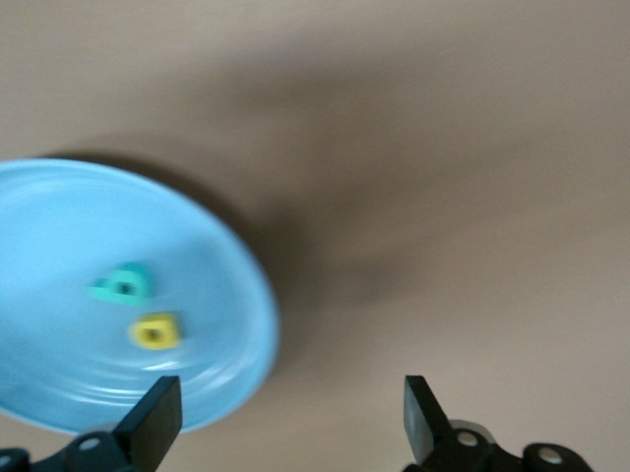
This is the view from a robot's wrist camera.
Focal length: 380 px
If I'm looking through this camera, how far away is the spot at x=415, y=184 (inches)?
Seen from the camera, the spot at x=415, y=184 lies at a depth of 8.4 inches.
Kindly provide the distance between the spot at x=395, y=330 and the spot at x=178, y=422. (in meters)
A string stretched from the spot at x=395, y=330 to the spot at x=178, y=422 would measure 0.157 meters.
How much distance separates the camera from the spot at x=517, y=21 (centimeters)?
Along the camera's viewing axis, the spot at x=517, y=21 is 17.8 centimeters out.
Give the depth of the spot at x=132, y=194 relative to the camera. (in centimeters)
The spot at x=132, y=194 appears at a camera distance of 19.5 centimeters.
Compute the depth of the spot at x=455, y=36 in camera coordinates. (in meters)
The estimated depth of the spot at x=455, y=36 from the camera is 0.179 meters.
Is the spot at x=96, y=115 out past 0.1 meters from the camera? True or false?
True
